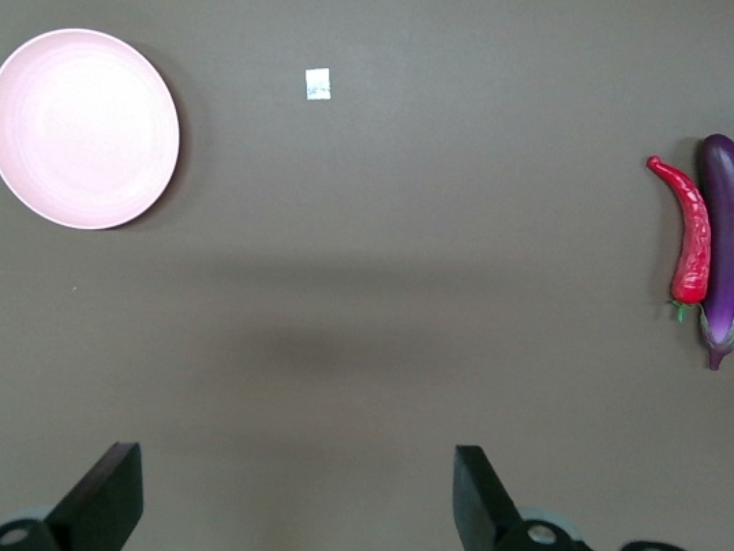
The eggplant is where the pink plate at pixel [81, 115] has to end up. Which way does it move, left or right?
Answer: right
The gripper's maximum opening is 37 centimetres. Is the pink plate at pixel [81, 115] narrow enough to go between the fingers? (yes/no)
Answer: yes
